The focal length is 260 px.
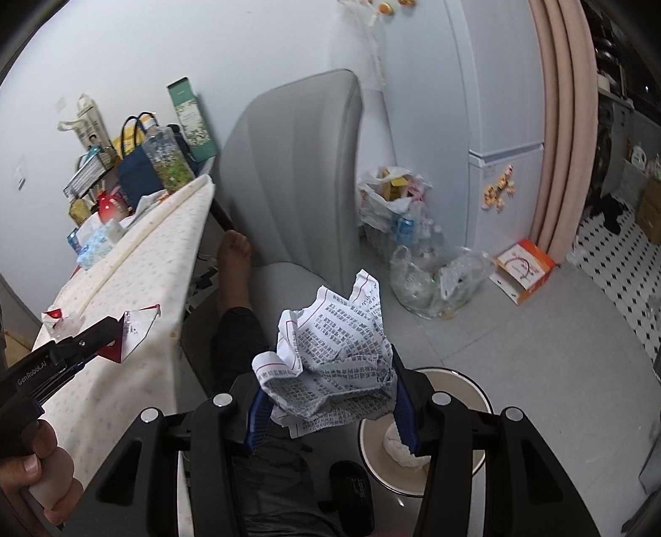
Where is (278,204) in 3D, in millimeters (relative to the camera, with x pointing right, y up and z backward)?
(-129, 158, -616)

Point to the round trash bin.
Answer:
(464, 384)

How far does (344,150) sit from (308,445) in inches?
33.85

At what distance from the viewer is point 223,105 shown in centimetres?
80.0

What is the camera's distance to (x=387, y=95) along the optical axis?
34.99 inches

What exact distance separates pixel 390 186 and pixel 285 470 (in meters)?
1.045

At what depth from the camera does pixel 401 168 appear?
1.078m

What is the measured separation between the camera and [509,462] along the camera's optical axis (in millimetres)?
40

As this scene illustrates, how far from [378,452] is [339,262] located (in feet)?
1.374

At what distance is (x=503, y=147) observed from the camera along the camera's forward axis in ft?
2.047

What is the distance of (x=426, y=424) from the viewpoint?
0.065 metres

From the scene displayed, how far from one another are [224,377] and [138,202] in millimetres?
598

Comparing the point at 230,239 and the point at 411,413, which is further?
the point at 230,239

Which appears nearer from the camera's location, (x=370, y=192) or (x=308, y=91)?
(x=308, y=91)

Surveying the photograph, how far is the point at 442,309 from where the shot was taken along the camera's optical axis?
0.907m

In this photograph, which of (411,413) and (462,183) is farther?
(462,183)

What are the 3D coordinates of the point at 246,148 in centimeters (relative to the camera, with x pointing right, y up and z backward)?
(-21.0, 30.5, -57.5)

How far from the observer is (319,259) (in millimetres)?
599

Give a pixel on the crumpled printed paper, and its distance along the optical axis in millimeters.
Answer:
[330,361], 92 millimeters
